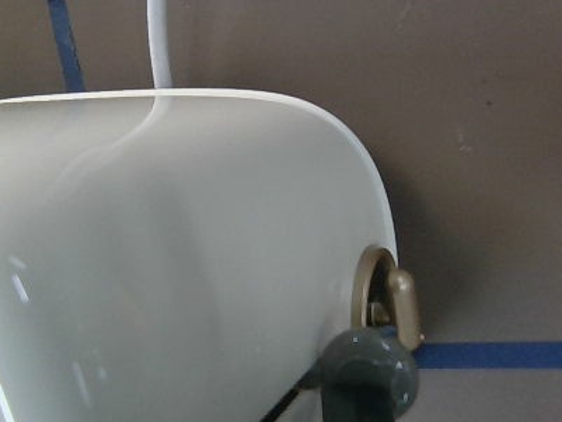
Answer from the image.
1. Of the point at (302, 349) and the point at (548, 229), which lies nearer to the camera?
the point at (302, 349)
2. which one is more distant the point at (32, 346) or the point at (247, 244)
the point at (247, 244)
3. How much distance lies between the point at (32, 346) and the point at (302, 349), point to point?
2.8 inches
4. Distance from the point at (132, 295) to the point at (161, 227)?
0.7 inches
